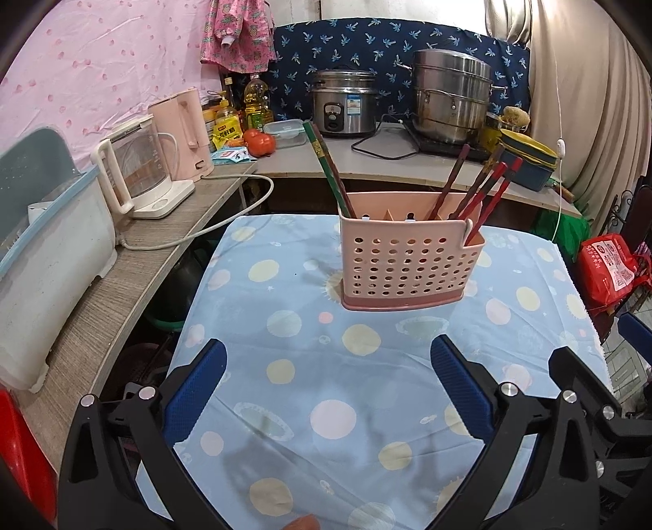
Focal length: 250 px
### What is the depth value of the pink perforated utensil holder located at 407,261?
Depth: 282mm.

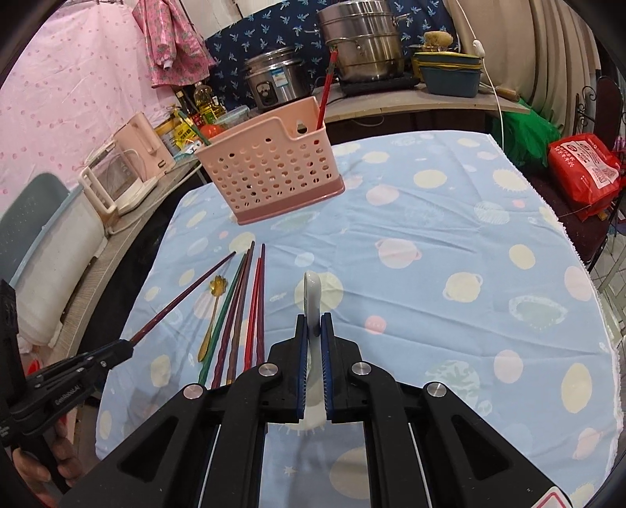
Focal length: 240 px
### What is the depth value of the pink kettle located at 129,168?
Depth: 542mm.

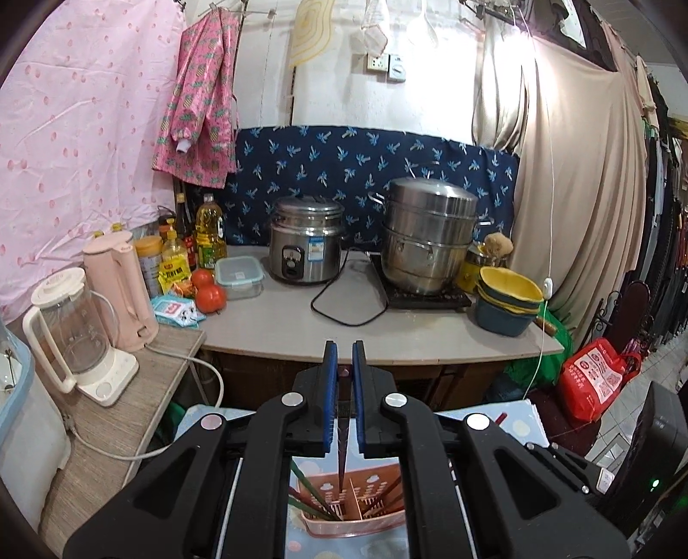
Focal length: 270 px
### What is the depth value of the rice cooker located at 306,241?
Depth: 776mm.

